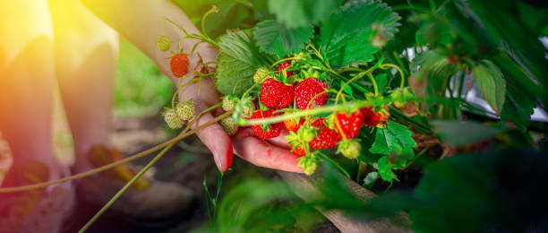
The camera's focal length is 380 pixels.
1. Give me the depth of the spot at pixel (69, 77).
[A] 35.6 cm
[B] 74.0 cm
[B]
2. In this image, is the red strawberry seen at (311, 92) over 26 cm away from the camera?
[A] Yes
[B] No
[A]
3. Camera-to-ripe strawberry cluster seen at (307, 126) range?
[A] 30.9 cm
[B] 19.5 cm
[A]
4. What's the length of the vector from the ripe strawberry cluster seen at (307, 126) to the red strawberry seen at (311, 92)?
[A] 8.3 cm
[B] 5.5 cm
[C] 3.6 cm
[C]
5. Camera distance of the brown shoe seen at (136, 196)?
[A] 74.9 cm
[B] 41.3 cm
[A]
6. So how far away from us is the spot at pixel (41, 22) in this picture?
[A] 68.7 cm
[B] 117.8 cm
[A]
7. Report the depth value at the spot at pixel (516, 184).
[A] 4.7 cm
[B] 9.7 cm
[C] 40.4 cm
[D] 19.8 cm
[D]
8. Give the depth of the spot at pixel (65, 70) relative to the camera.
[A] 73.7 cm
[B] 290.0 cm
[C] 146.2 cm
[A]
